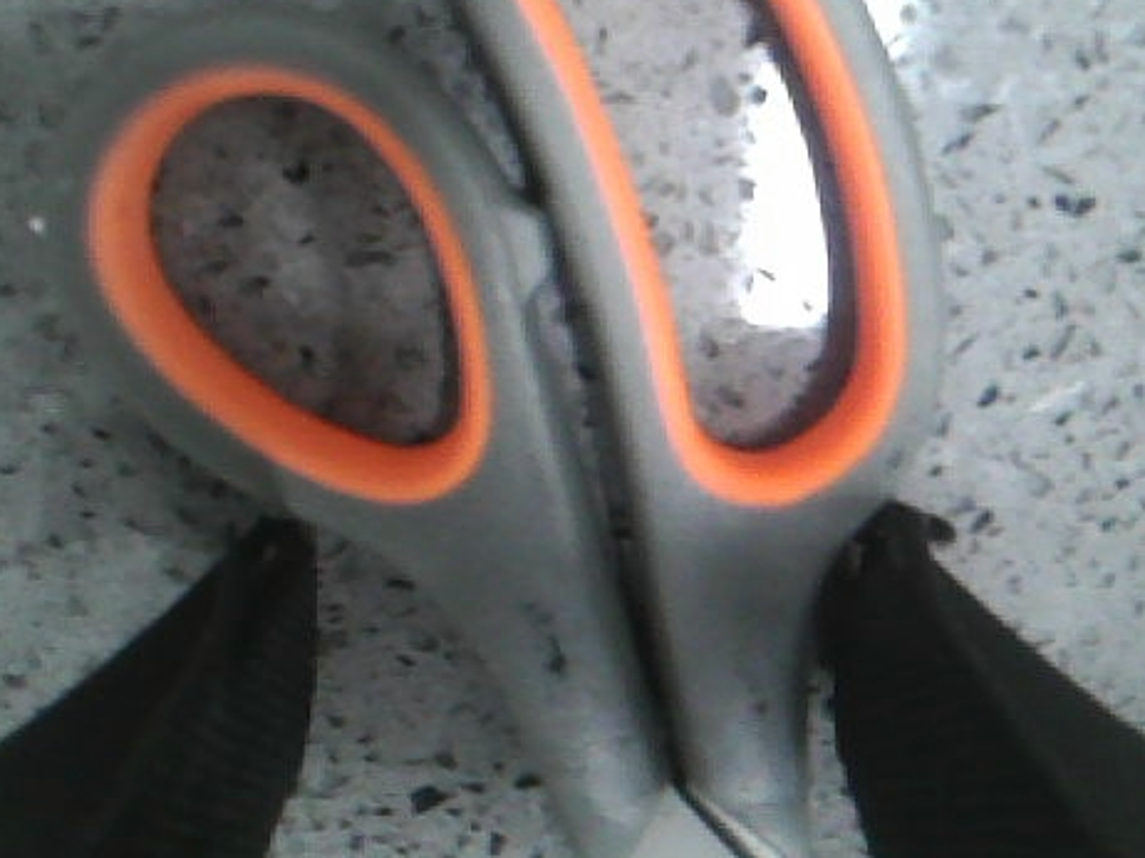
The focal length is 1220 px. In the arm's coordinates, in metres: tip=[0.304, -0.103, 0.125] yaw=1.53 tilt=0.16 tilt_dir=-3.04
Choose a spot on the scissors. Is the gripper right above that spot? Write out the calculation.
Scissors: at (670, 767)
Going straight down, the gripper lands at: (577, 613)
Offset right in the image: about 0.010 m
Offset up in the image: about -0.017 m
Image right, in the arm's axes = (cos(yaw), sin(yaw)) = (cos(1.53), sin(1.53)) = (0.041, 0.999)
Image up, in the arm's axes = (-sin(yaw), cos(yaw)) = (-0.999, 0.041)
Move = offset right * image right + offset up * image up = 0.010 * (0.041, 0.999) + (-0.017) * (-0.999, 0.041) = (0.017, 0.009) m
Goal = tip + move = (0.304, -0.103) + (0.017, 0.009) = (0.321, -0.094) m
Distance to move = sqrt(0.017^2 + 0.009^2) = 0.019 m
Lined up (within 0.02 m)? 0.019 < 0.02, so yes
